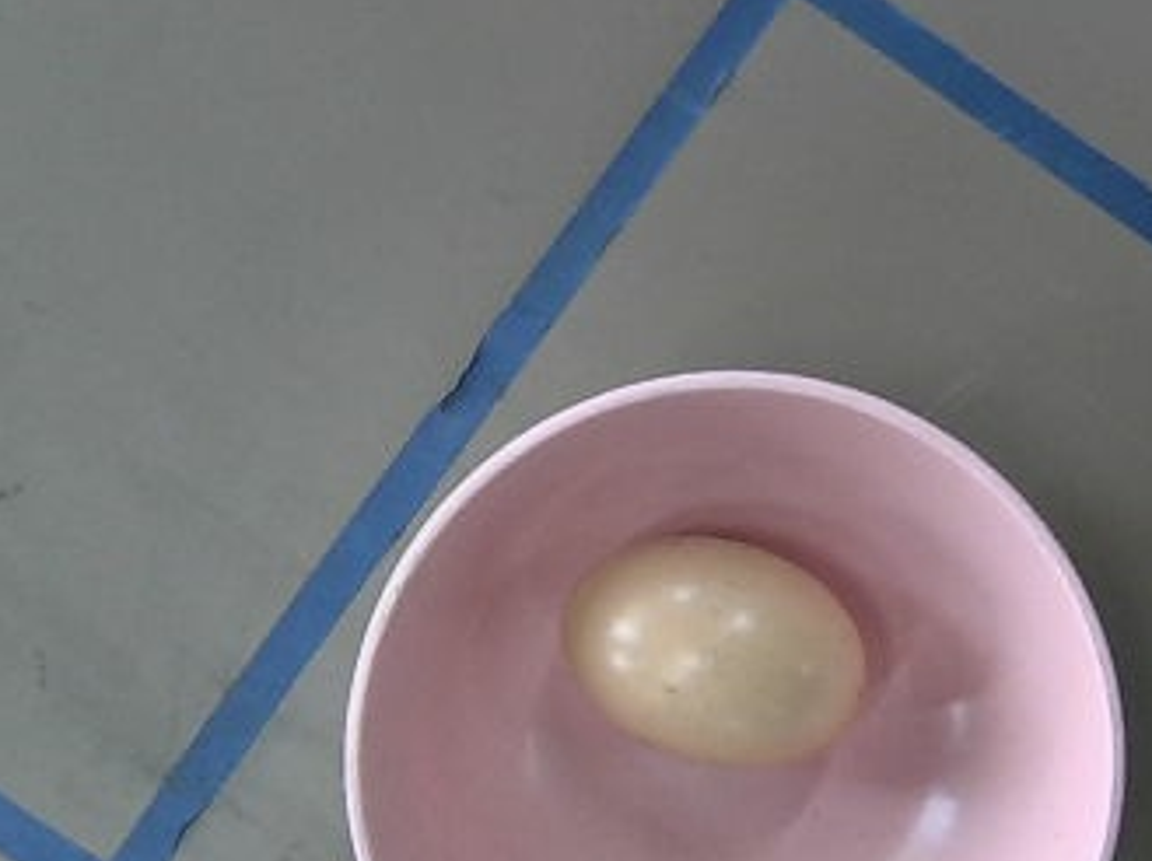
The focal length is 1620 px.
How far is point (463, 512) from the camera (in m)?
0.281
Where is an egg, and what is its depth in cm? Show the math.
Location: (716, 652)
Edge pixels: (573, 602), (858, 697)
Span in the image = √((858 − 573)² + (697 − 602)²) = 300 px
Physical span ≈ 5.9 cm
Distance from the camera = focal length × physical span / span in the image = 1620 × 5.9 / 300 = 31.9 cm
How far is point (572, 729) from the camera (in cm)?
32.5
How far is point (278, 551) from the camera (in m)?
0.335
